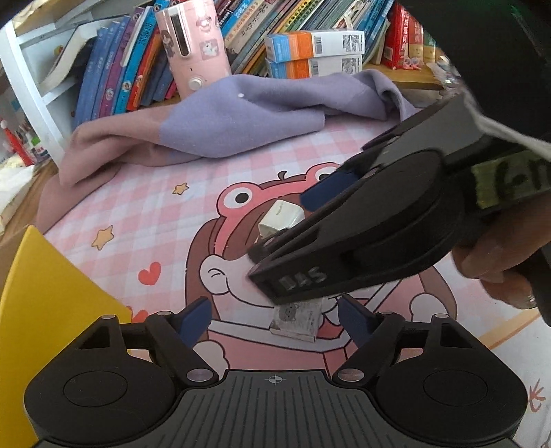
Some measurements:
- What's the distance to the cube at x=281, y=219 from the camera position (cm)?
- It's roughly 19 centimetres from the lens.
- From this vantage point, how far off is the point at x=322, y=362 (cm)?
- Roughly 15 centimetres from the viewpoint.
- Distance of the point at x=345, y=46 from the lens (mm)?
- About 294 millimetres.
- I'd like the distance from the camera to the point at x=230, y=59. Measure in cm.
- I'd estimate 35 centimetres.
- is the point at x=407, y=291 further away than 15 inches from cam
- No
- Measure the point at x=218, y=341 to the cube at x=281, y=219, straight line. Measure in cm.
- Straight line: 10 centimetres.
